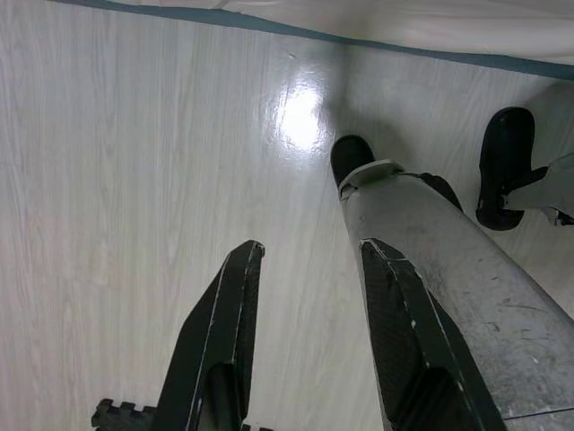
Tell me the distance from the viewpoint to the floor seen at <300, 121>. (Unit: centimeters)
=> about 61.1 cm
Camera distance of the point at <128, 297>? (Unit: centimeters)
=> about 73.6 cm
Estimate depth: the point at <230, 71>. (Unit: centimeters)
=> about 59.8 cm
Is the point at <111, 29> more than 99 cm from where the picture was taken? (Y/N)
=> N
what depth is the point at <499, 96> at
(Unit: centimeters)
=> about 57.7 cm
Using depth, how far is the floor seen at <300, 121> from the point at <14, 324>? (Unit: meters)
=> about 0.742 m
